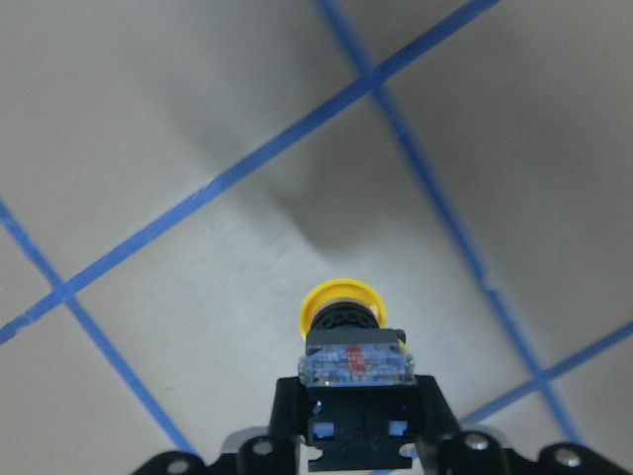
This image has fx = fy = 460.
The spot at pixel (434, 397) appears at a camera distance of 14 cm.
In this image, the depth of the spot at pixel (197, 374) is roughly 31 cm.
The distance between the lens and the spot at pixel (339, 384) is 14 cm.
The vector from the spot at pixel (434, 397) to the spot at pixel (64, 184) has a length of 25 cm.
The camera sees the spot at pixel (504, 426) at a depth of 32 cm.
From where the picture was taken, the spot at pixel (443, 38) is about 26 cm away.
